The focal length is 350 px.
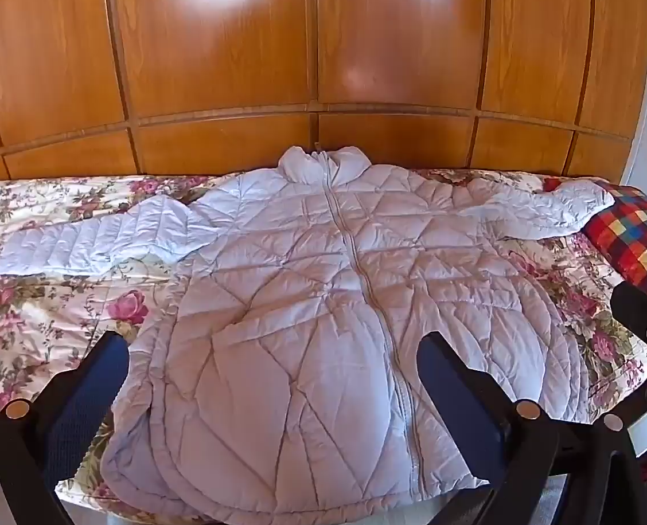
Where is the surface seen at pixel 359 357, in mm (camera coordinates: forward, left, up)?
(328, -36, -90)

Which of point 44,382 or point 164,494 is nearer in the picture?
point 164,494

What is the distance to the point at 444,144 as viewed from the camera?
776 millimetres

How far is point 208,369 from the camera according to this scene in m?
0.315

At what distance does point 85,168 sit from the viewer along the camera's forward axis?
658 millimetres

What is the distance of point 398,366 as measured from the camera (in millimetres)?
339

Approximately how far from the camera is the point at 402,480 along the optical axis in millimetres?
268

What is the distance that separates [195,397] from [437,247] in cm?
38.3

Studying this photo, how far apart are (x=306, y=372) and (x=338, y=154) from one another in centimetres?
46.4

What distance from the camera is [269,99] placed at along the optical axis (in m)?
0.650

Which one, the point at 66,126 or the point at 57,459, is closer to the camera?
the point at 57,459

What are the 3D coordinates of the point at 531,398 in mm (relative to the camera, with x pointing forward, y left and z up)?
(309, -225, -144)

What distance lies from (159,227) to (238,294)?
0.593 feet

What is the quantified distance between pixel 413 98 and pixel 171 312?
63.7 cm

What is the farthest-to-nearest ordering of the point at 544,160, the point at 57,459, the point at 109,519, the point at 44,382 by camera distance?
the point at 544,160, the point at 44,382, the point at 109,519, the point at 57,459

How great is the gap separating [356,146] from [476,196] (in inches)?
11.36

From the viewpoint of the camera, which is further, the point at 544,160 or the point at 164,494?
the point at 544,160

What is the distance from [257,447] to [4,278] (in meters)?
0.532

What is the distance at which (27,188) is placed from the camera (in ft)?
1.921

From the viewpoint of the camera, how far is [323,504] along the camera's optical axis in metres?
0.246

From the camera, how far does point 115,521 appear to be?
9.05 inches

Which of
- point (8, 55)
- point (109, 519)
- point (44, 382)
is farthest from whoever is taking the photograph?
point (8, 55)

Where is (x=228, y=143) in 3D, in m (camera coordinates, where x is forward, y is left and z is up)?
(0.696, 0.196, 0.250)
